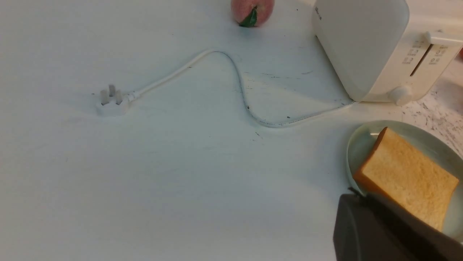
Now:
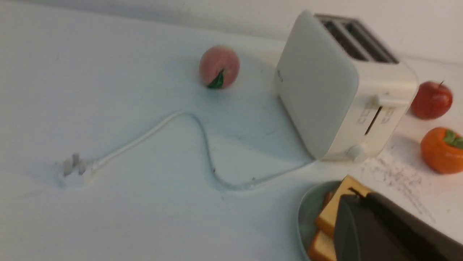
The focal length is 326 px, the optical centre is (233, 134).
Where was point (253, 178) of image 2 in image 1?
[287, 117]
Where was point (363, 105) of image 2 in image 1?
[411, 43]
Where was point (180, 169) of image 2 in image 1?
[214, 105]
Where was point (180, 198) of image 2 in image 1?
[214, 133]
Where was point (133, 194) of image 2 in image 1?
[168, 126]
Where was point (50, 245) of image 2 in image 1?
[92, 169]
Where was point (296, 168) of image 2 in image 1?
[333, 109]
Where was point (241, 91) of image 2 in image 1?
[276, 30]
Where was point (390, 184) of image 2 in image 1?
[432, 128]
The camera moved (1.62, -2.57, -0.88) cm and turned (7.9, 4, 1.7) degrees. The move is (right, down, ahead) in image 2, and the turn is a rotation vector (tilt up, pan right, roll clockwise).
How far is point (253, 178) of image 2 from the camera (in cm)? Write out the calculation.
Same point in image 1: (287, 117)
Lens distortion: small
Corrected for the turn = (287, 117) rotated by (-7.9, -4, -1.7) degrees = (264, 161)
Parallax in y = 161 - 178 = -17 px
Pixels from centre = 161 - 134 = 27 px
Depth = (focal length × move down - pixels from centre × move ahead) / parallax = (326 × (-2.57) - 27 × (-0.88)) / (-17) = (-837.82 - (-23.76)) / (-17) = -814.06 / (-17) = 47.9 cm
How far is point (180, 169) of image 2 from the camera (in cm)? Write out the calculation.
Same point in image 1: (214, 105)
Lens distortion: small
Corrected for the turn = (214, 105) rotated by (-7.9, -4, -1.7) degrees = (191, 151)
Parallax in y = 151 - 169 = -18 px
Pixels from centre = 151 - 134 = 17 px
Depth = (focal length × move down - pixels from centre × move ahead) / parallax = (326 × (-2.57) - 17 × (-0.88)) / (-18) = (-837.82 - (-14.96)) / (-18) = -822.86 / (-18) = 45.7 cm
